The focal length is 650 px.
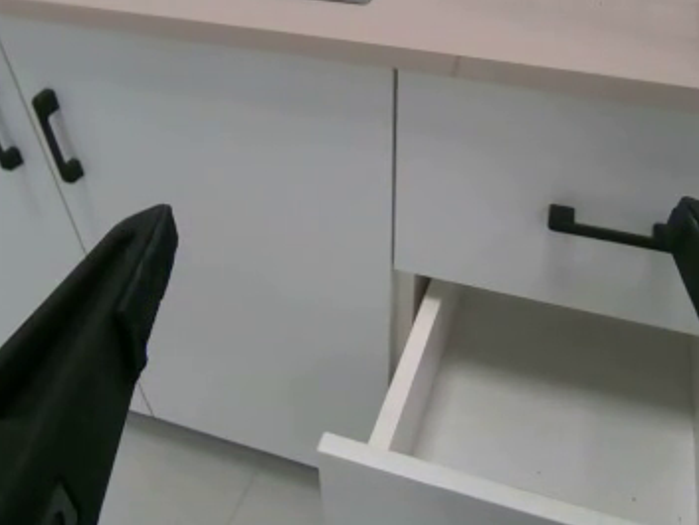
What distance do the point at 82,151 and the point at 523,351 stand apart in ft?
1.72

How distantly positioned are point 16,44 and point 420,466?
51.2 centimetres

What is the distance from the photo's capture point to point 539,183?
1.686ft

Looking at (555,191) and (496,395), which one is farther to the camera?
(496,395)

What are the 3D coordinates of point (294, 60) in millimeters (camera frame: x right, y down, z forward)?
(-44, -159, 515)

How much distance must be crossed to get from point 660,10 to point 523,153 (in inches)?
6.53

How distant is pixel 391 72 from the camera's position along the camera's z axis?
1.615ft

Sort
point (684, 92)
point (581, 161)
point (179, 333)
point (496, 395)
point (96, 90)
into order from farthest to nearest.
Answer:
1. point (179, 333)
2. point (496, 395)
3. point (96, 90)
4. point (581, 161)
5. point (684, 92)

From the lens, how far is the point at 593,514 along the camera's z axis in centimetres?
45.1

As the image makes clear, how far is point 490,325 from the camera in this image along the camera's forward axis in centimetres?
77.5

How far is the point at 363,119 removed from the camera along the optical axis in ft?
1.74

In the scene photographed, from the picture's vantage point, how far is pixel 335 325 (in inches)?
27.69

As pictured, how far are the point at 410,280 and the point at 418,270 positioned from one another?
2.6cm

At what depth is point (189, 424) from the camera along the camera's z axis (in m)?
0.94

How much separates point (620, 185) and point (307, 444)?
55.8cm

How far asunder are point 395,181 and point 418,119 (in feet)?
0.22

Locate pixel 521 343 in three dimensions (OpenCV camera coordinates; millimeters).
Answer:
(203, 96, 759)

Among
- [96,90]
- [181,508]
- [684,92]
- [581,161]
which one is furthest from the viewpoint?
[181,508]

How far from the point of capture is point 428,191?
554mm

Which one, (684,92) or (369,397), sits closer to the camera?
(684,92)

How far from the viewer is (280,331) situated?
0.74m

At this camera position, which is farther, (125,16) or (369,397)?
(369,397)

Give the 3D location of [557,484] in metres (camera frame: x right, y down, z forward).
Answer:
(0.207, 0.221, 0.639)
